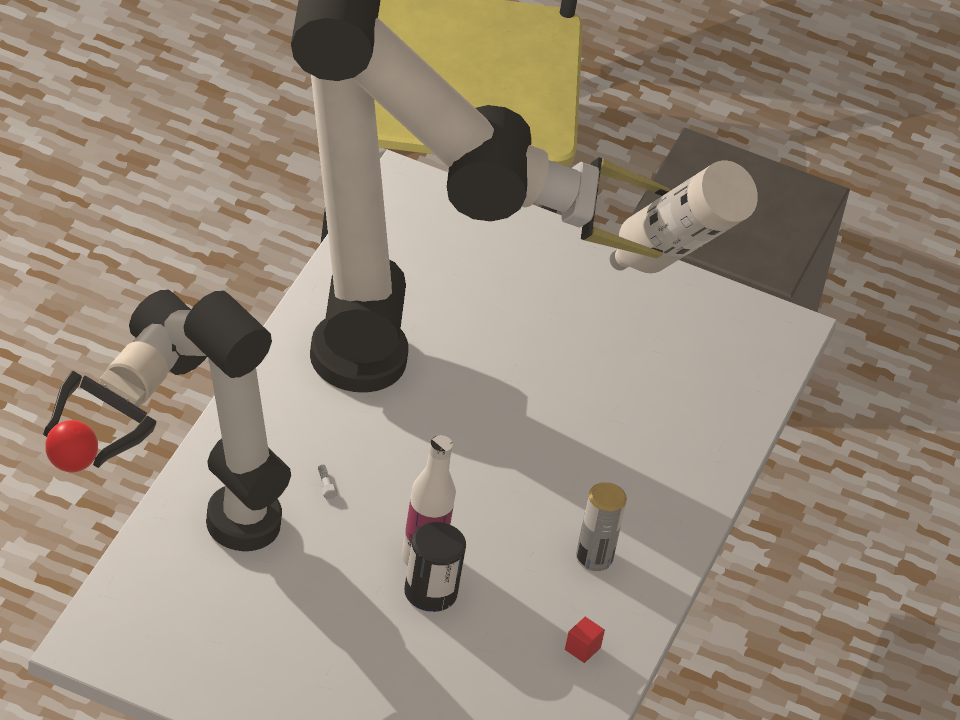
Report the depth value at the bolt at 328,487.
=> around 4.90 m
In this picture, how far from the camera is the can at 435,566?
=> around 4.72 m
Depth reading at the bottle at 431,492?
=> around 4.73 m
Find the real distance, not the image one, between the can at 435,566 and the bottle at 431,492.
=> around 0.10 m
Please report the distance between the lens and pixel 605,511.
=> around 4.78 m
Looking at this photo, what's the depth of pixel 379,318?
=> around 4.97 m
